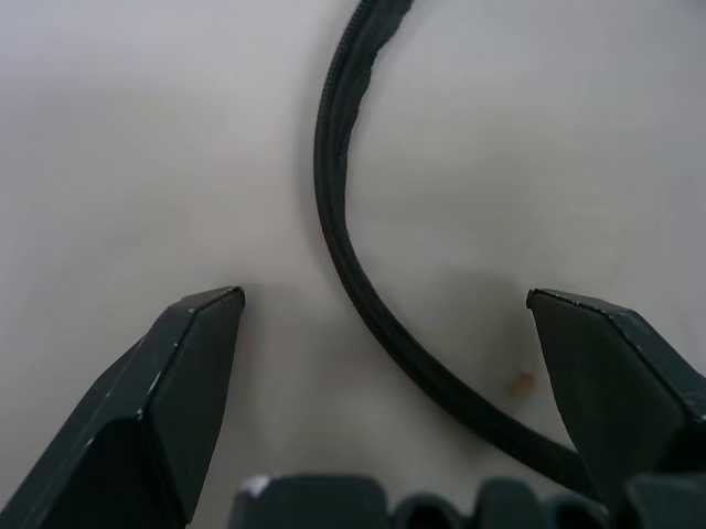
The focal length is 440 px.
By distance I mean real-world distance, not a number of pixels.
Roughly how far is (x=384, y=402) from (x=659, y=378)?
0.181ft

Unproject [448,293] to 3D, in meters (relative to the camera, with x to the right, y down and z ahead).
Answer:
(0.023, 0.007, 0.105)

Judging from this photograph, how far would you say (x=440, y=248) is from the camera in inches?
4.21

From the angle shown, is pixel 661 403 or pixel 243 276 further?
pixel 243 276

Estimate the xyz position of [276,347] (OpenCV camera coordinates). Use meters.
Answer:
(-0.018, 0.019, 0.102)

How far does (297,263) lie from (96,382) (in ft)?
0.171

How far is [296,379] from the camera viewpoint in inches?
3.95

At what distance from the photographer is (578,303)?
3.22 inches

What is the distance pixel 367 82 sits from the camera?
0.372 ft

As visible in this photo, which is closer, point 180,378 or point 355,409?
point 180,378

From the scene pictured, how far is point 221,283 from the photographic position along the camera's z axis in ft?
0.340

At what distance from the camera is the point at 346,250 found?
4.08 inches

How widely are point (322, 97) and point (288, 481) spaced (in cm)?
9.1

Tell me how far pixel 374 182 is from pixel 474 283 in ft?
0.116

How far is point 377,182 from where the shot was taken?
0.110 m

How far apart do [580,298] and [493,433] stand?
0.116 ft

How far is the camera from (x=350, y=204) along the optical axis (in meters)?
0.108

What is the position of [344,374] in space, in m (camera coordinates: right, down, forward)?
(-0.002, 0.025, 0.101)

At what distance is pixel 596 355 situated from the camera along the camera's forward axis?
7.5 centimetres
